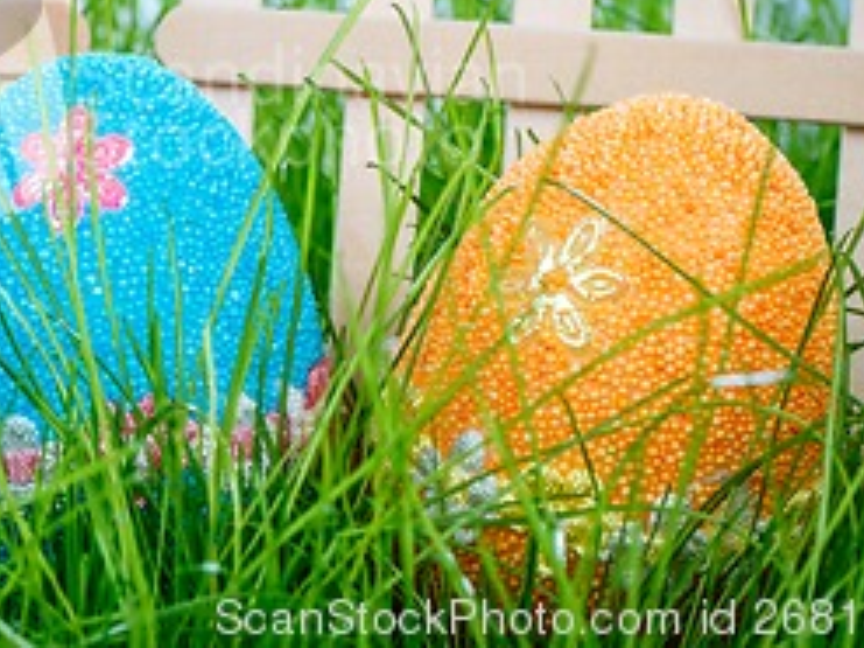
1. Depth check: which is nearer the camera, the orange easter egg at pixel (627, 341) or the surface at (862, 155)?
orange easter egg at pixel (627, 341)
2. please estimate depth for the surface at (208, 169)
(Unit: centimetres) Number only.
41.8
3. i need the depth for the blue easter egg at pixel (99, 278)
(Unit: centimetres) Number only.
40.5
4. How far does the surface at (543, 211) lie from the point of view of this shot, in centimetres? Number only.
39.9
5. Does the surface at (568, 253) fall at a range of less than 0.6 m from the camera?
yep
